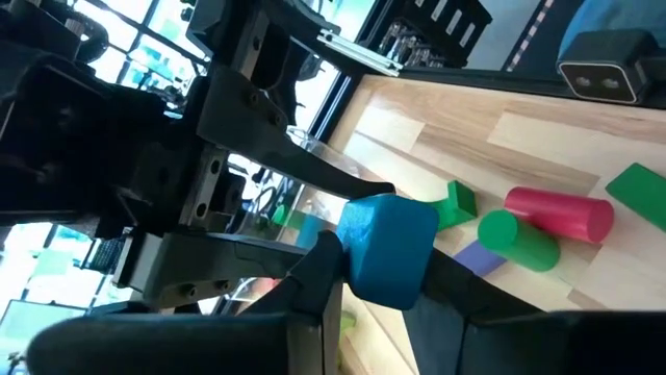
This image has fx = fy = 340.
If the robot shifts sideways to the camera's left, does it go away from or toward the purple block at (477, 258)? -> away from
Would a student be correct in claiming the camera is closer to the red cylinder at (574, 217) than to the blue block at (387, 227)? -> no
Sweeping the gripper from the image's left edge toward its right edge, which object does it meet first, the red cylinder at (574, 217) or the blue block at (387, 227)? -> the blue block
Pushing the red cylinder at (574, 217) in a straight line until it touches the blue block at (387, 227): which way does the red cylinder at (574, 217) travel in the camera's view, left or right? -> left
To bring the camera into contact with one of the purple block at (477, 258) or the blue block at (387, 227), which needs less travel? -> the blue block
